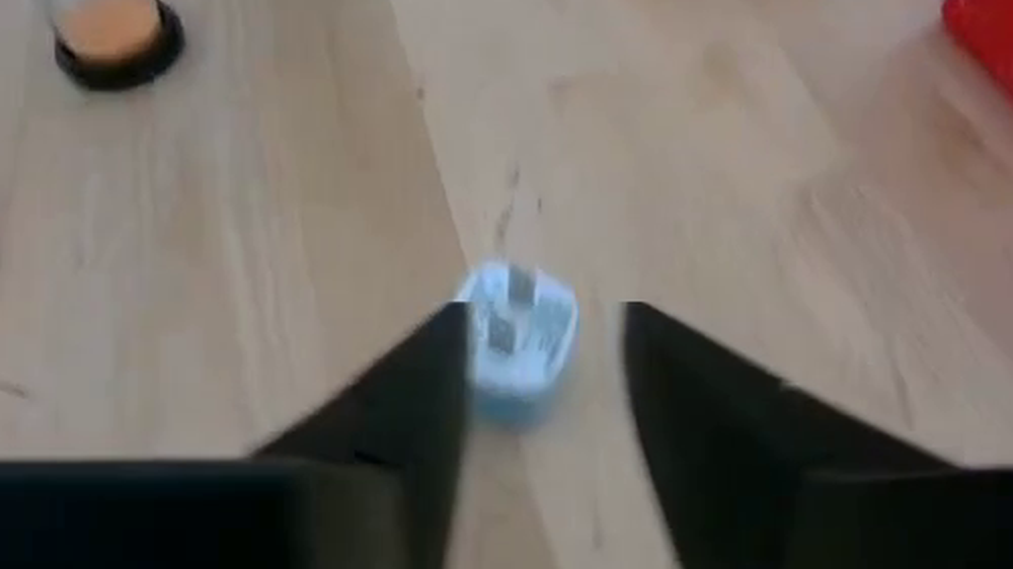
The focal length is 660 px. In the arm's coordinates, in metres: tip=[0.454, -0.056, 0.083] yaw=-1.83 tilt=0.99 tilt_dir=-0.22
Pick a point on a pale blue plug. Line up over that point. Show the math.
Pale blue plug: at (517, 341)
Going straight down, the gripper lands at: (540, 460)
Gap right in the image ≈ -0.005 m
Gap up in the image ≈ 0.023 m
Image right, in the arm's axes = (cos(yaw), sin(yaw)) = (cos(-1.83), sin(-1.83)) = (-0.256, -0.967)
Image up, in the arm's axes = (-sin(yaw), cos(yaw)) = (0.967, -0.256)
Move = gap right · image right + gap up · image up = -0.005 · (-0.256, -0.967) + 0.023 · (0.967, -0.256) = (0.024, -0.001) m
Goal = tip + move = (0.454, -0.056) + (0.024, -0.001) = (0.478, -0.057) m
Length of the move = √(0.024² + (-0.001)²) = 0.024 m
Lined up to begin with (within 0.02 m)? 0.024 ≥ 0.02, so no
